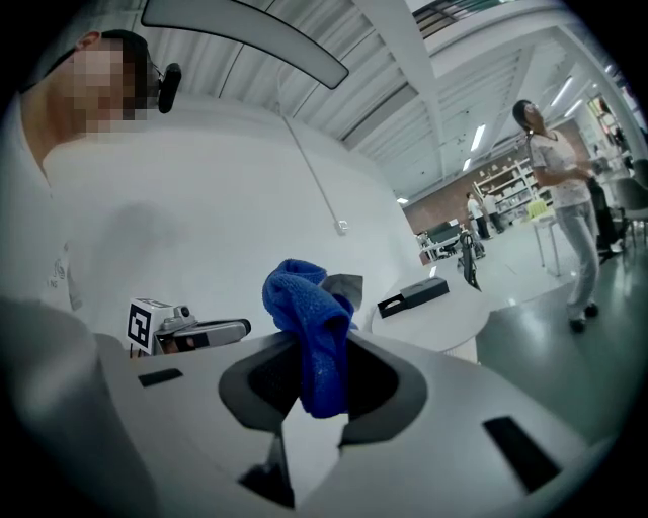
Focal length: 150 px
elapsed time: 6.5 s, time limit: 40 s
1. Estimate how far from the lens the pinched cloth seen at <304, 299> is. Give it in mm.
~88 mm
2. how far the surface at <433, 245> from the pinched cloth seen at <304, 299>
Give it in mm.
~4462 mm
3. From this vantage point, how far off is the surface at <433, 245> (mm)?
~3520 mm
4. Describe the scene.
A gripper is seen up close in a bright, white-walled room, with a blue cloth at its jaws. A person in a cap is close by on the left, and another person stands on the right. Shelves and more people are visible in the background.
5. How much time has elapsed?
6.5 s
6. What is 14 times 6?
84
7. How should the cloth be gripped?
Pinch a thick fold firmly so the soft fabric doesn't slip out.
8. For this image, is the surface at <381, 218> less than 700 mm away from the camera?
No
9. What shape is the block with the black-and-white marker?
It is shaped like a cube.
